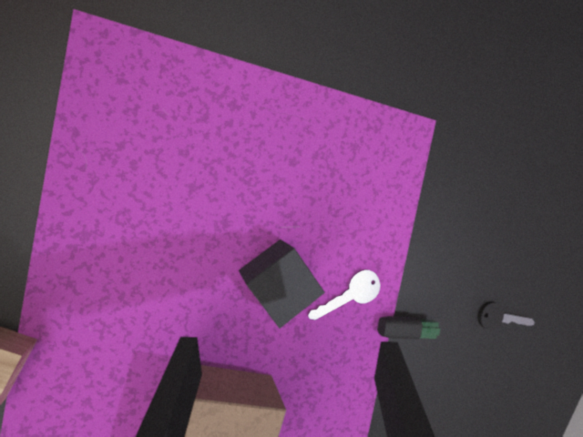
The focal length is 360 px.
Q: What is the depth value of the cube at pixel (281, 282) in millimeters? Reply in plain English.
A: Looking through the camera, the cube at pixel (281, 282) is about 198 mm away.
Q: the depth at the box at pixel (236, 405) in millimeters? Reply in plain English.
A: In camera coordinates, the box at pixel (236, 405) has a depth of 192 mm.
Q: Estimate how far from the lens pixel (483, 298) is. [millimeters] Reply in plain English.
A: Pixel (483, 298) sits 282 mm from the camera.
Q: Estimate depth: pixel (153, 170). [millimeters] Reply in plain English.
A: Measured from the camera, pixel (153, 170) is 205 mm away.
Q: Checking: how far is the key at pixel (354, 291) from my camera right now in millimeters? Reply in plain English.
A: The range from the camera to the key at pixel (354, 291) is 244 mm.
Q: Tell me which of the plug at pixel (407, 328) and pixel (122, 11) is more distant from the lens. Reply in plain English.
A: Of the plug at pixel (407, 328) and pixel (122, 11), the more distant from the viewpoint is the plug at pixel (407, 328).
